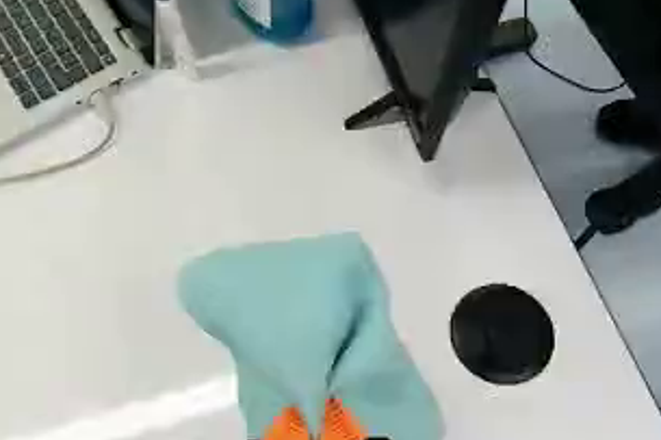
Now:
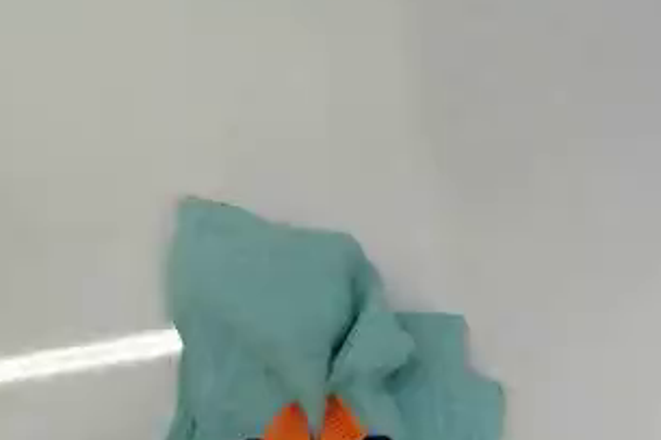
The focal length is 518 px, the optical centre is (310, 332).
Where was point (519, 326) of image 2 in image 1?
hidden
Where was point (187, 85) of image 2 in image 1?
[123, 293]
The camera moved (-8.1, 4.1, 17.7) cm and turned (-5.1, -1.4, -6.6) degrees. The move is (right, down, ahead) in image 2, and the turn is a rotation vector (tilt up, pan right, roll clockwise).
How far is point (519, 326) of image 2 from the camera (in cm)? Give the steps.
In image 1: hidden, so can't triangulate
Depth ≈ 25.8 cm
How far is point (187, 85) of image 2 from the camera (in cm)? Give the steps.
In image 1: (123, 293)
Lens distortion: small
Corrected for the turn = (123, 293) rotated by (5.1, 1.4, 6.6) degrees = (143, 226)
Shift in y = 226 − 85 = 141 px
Pixels from centre = 226 − 332 = -106 px
Depth = (focal length × move down − pixels from centre × move ahead) ÷ shift = (518 × 4.1 − (-106) × 17.7) ÷ 141 = (2123.8 − (-1876.2)) ÷ 141 = 4000 ÷ 141 = 28.4 cm
